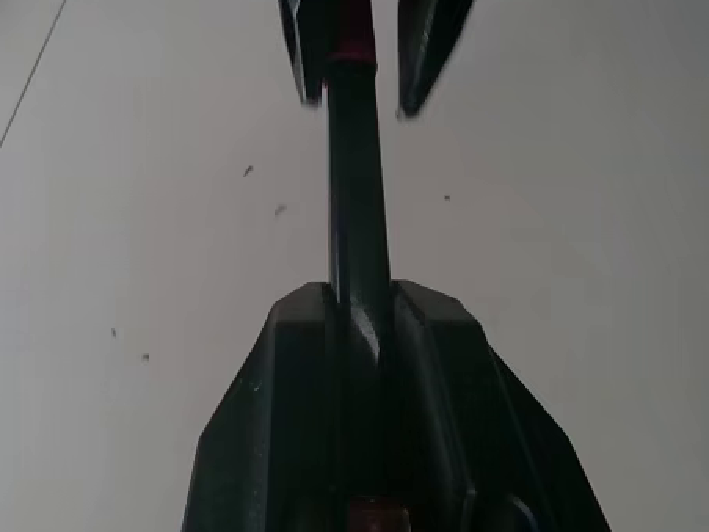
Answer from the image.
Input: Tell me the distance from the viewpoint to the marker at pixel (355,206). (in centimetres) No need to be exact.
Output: around 10 cm
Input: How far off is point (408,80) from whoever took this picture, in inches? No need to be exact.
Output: around 5 in
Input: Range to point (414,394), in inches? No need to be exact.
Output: around 3 in
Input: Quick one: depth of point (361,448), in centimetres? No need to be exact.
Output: around 8 cm
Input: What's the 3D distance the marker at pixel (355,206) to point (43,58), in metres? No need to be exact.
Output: around 0.32 m
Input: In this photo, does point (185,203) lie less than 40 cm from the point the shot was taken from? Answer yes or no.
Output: yes
